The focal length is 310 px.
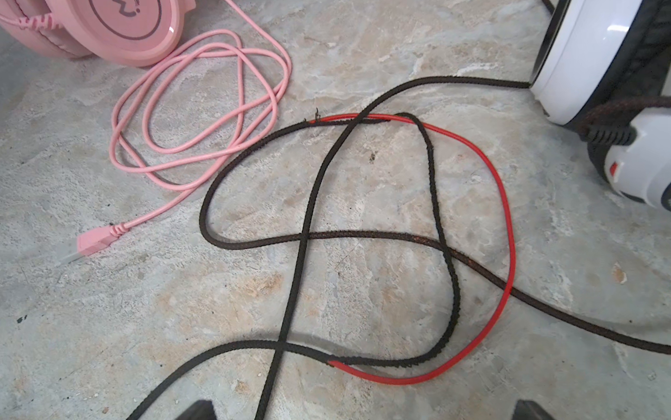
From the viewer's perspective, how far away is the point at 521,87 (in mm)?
247

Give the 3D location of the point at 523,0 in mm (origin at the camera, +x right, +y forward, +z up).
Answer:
(176, 294, 180)

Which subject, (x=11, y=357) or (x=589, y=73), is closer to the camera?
(x=589, y=73)

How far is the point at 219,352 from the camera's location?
0.632 feet

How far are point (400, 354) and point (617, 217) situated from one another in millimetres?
166

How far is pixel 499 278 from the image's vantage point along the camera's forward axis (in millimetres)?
184

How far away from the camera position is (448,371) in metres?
0.170

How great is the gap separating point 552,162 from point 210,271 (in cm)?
25.6

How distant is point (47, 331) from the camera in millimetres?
230

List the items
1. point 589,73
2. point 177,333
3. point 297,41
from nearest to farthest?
point 589,73 → point 177,333 → point 297,41

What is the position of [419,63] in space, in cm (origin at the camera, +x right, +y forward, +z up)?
(7.5, 28.1, 11.8)

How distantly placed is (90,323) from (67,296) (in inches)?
1.25

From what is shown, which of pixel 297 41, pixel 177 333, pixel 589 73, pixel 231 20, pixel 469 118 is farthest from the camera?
pixel 231 20

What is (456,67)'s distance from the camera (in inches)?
10.70

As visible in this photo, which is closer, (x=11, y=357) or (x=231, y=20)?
(x=11, y=357)

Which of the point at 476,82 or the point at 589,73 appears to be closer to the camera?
the point at 589,73

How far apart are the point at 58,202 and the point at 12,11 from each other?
0.487 feet

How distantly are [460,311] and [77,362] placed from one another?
254 mm

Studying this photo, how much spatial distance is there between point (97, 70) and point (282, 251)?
0.290 metres

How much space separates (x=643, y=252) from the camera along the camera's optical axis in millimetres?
178

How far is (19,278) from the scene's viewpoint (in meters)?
0.255

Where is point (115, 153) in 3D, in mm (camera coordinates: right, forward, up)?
(-190, 297, 44)

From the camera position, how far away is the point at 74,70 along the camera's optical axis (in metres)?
0.360
